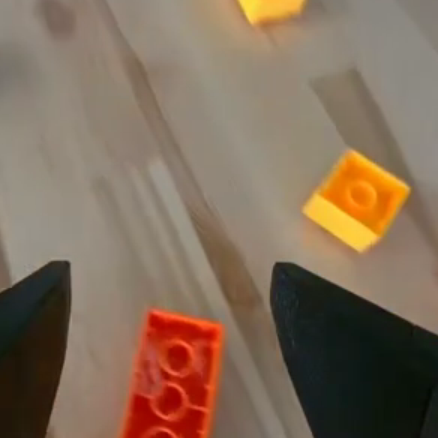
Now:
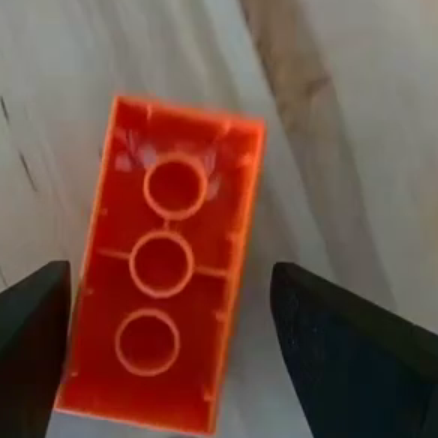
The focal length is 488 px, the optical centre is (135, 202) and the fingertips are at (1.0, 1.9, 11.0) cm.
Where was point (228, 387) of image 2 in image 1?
out of view
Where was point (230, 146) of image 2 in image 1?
[205, 337]
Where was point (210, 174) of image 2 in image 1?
[195, 352]
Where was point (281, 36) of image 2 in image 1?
[232, 275]
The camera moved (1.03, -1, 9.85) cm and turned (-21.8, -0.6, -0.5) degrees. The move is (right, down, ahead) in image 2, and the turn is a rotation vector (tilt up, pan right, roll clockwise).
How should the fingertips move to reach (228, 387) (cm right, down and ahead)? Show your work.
In image 1: out of view, so can't triangulate
Estimated depth ≈ 12.1 cm
Right of the camera = (x - centre x) · depth / focal length = (228 - 135) · 12.1 / 488 = 2.3 cm
Down from the camera = (y - centre y) · depth / focal length = (387 - 202) · 12.1 / 488 = 4.6 cm
Offset = (right, down, depth) - fingertips = (2.3, 4.6, 12.1) - (1.0, 1.9, 11.0) = (1.3, 2.7, 1.1) cm
Between the fingers? no
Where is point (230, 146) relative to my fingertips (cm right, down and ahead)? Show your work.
In image 1: (205, 337)
Lens distortion: small, but the parallax is too slight for a reliable depth
Estimated depth ≈ 9.8 cm
Right of the camera = (x - centre x) · depth / focal length = (230 - 135) · 9.8 / 488 = 1.9 cm
Down from the camera = (y - centre y) · depth / focal length = (146 - 202) · 9.8 / 488 = -1.1 cm
Offset = (right, down, depth) - fingertips = (1.9, -1.1, 9.8) - (1.0, 1.9, 11.0) = (0.9, -3.0, -1.2) cm
Between the fingers? no
